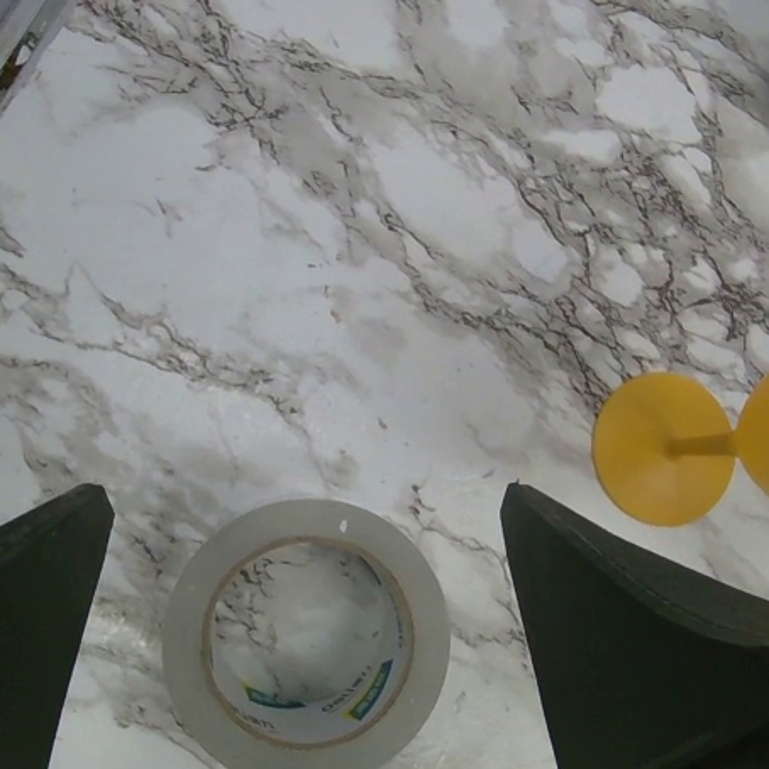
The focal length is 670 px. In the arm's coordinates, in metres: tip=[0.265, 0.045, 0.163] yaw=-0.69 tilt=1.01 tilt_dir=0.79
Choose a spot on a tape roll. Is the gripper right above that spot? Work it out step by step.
Tape roll: at (320, 744)
Where the gripper would land: (279, 498)
Error right in the picture ≈ 0.016 m
Error up in the picture ≈ -0.092 m
Picture right, in the arm's axes = (cos(yaw), sin(yaw)) = (cos(-0.69), sin(-0.69)) = (0.771, -0.637)
Picture up, in the arm's axes = (-sin(yaw), cos(yaw)) = (0.637, 0.771)
Move = error right × picture right + error up × picture up = 0.016 × (0.771, -0.637) + (-0.092) × (0.637, 0.771) = (-0.046, -0.081) m
New position = tip + move = (0.265, 0.045) + (-0.046, -0.081) = (0.219, -0.036) m
Length of the move = √((-0.046)² + (-0.081)²) = 0.093 m
Lined up (within 0.02 m)? 0.093 ≥ 0.02, so no
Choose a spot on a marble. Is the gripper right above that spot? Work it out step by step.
Marble: at (351, 249)
Where the gripper would land: (279, 498)
Error right in the picture ≈ 0.035 m
Error up in the picture ≈ 0.117 m
Picture right, in the arm's axes = (cos(yaw), sin(yaw)) = (cos(-0.69), sin(-0.69)) = (0.771, -0.637)
Picture up, in the arm's axes = (-sin(yaw), cos(yaw)) = (0.637, 0.771)
Move = error right × picture right + error up × picture up = 0.035 × (0.771, -0.637) + 0.117 × (0.637, 0.771) = (0.102, 0.068) m
New position = tip + move = (0.265, 0.045) + (0.102, 0.068) = (0.367, 0.113) m
Length of the move = √(0.102² + 0.068²) = 0.123 m
Lined up (within 0.02 m)? 0.123 ≥ 0.02, so no
